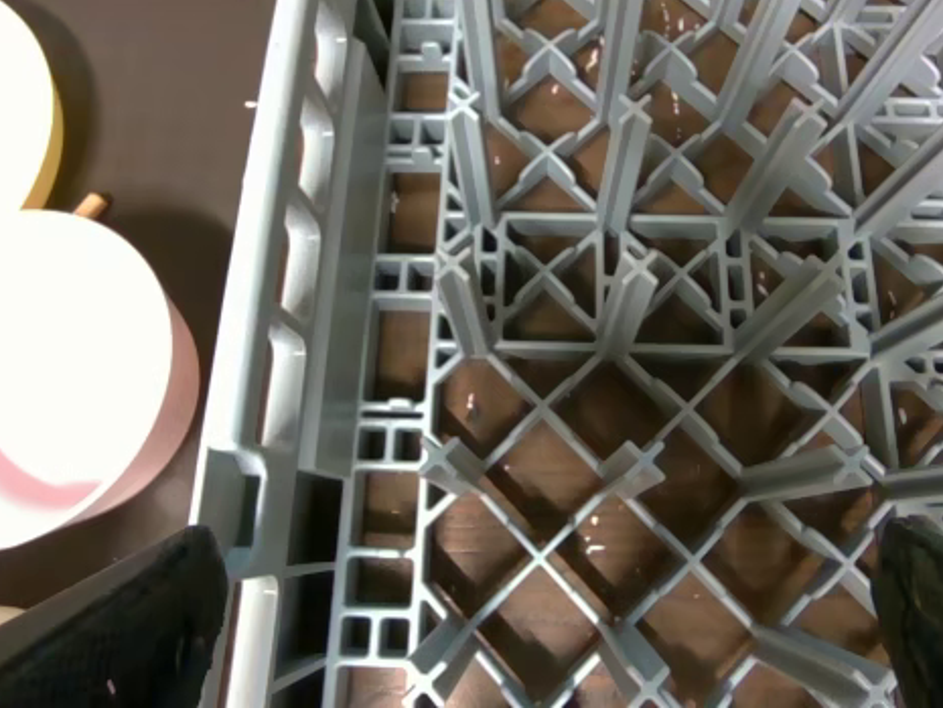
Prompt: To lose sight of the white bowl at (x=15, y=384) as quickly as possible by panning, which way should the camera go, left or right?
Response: Right

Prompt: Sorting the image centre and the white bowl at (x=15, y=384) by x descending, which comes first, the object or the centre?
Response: The centre

